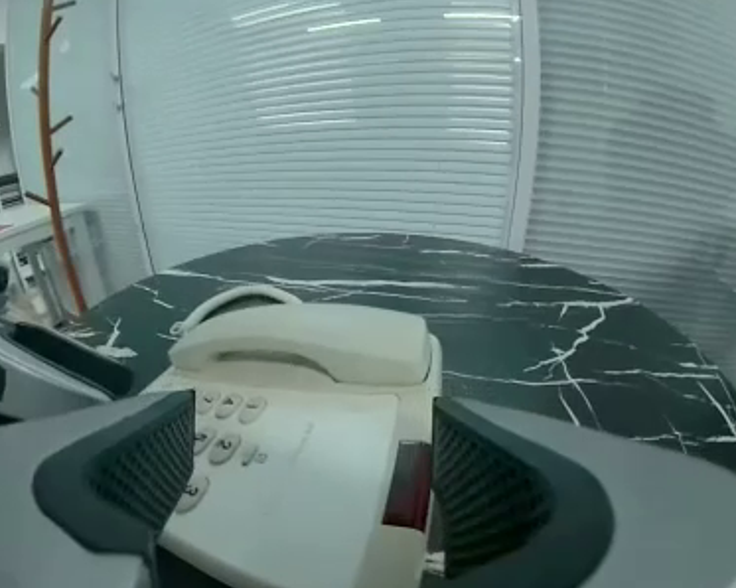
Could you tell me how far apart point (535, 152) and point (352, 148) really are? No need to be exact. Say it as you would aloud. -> thirty-six centimetres
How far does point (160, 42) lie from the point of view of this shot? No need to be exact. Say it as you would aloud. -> fifty centimetres
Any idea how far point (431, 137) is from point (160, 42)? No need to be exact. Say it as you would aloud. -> seventy-five centimetres
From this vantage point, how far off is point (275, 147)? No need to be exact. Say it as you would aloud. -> sixty-one centimetres
